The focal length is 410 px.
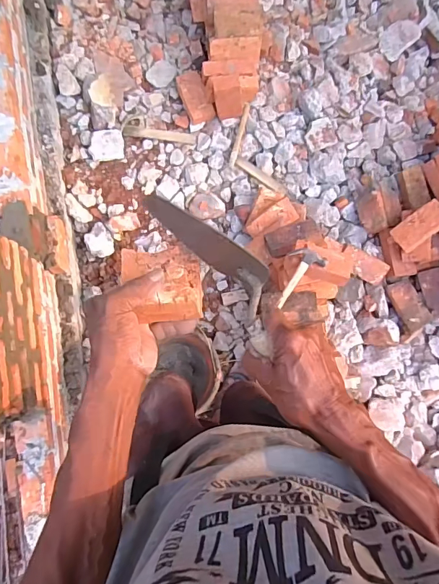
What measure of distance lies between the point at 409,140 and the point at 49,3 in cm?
126.3

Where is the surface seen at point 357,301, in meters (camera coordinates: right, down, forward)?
(0.442, 0.029, 1.325)

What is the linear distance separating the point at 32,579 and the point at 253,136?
129.4 centimetres

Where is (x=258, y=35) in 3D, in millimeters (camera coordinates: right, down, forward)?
(119, -776, 1254)

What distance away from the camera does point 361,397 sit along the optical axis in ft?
4.289

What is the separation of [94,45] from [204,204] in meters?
0.645

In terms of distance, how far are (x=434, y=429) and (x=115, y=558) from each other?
4.210ft

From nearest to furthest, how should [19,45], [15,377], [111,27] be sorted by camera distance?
[15,377] → [19,45] → [111,27]

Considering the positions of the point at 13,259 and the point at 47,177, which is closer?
the point at 13,259

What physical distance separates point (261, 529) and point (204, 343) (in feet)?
2.905

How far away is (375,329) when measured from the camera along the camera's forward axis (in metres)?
1.286

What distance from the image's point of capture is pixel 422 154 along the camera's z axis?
1.386 meters

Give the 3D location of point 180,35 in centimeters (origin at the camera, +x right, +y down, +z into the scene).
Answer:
(-13.3, -86.6, 140.0)

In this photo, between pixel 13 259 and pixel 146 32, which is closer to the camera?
pixel 13 259

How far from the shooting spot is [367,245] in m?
1.342

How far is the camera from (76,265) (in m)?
1.318

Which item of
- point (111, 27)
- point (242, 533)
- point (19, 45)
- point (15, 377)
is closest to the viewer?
point (242, 533)

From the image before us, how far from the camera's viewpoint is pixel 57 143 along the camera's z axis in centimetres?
132.3

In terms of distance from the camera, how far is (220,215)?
4.343 ft

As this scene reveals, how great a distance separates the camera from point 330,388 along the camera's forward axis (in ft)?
1.272

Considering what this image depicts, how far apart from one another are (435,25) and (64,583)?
1804 mm

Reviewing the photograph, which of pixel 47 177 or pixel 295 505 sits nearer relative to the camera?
pixel 295 505

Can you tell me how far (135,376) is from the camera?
1.293 ft
